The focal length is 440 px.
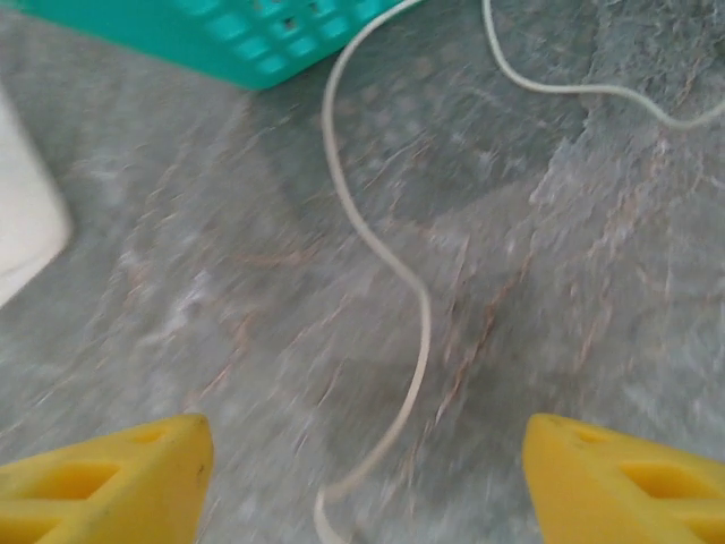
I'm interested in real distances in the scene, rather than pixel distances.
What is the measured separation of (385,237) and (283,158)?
0.04 metres

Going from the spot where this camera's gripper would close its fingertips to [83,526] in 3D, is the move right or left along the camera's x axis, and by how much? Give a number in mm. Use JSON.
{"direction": "left", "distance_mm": 36}

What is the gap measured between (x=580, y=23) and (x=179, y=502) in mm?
156

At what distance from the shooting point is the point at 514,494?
0.12 metres

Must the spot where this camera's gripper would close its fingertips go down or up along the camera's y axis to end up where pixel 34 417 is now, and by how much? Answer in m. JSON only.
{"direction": "down", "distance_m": 0.021}

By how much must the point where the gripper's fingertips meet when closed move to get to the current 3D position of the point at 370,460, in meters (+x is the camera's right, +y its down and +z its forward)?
(0.001, 0.022, 0.038)

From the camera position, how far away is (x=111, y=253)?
0.16 meters

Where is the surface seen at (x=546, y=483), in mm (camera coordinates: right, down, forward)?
(34, 41, 83)

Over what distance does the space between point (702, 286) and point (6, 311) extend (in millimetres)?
237

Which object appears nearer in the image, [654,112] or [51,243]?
[654,112]

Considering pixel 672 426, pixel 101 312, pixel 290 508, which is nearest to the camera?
pixel 672 426

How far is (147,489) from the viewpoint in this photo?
0.224ft

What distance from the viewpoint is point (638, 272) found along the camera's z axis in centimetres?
11.8

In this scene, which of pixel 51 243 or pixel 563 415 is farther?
pixel 51 243

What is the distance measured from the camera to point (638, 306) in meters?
0.12

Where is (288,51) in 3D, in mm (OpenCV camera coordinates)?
(-23, -62, 126)

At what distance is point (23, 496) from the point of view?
6.2 centimetres

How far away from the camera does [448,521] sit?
4.90 inches

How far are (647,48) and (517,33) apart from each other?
0.04m

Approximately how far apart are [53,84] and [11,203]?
69 mm

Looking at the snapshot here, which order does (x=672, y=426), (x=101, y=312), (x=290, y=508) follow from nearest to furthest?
1. (x=672, y=426)
2. (x=290, y=508)
3. (x=101, y=312)

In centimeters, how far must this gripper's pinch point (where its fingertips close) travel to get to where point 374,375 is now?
4.0

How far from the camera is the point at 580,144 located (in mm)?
124

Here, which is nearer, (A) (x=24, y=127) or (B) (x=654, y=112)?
(B) (x=654, y=112)

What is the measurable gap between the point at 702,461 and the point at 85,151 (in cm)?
20.4

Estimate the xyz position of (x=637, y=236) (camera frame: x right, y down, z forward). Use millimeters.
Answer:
(73, -9, 119)

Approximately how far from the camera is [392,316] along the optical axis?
5.26 inches
